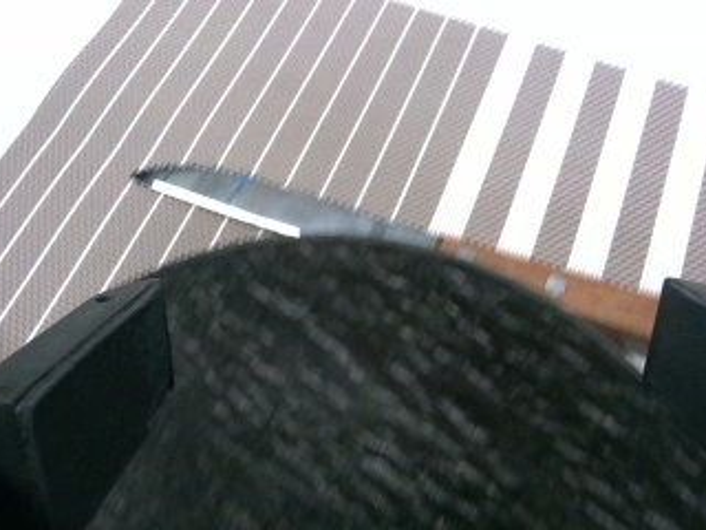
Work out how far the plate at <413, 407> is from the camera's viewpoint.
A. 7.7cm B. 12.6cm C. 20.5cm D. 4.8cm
B. 12.6cm
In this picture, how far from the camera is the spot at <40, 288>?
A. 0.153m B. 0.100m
A. 0.153m
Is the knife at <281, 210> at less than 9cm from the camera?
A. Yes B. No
B. No
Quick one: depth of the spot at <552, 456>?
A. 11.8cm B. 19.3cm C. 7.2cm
A. 11.8cm
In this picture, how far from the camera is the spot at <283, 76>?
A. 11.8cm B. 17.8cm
B. 17.8cm
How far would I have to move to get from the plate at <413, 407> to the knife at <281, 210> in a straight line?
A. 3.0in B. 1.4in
A. 3.0in
